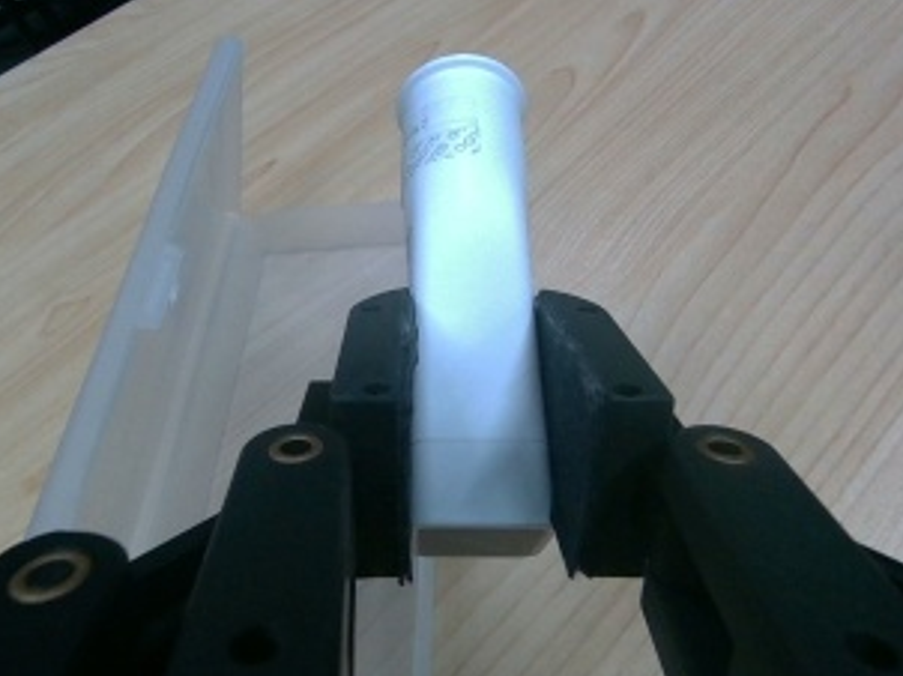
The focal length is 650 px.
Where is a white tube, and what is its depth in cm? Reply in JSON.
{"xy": [479, 468], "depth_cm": 9.0}
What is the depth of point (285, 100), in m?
0.296
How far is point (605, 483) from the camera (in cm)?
7.7
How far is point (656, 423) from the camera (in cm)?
7.4
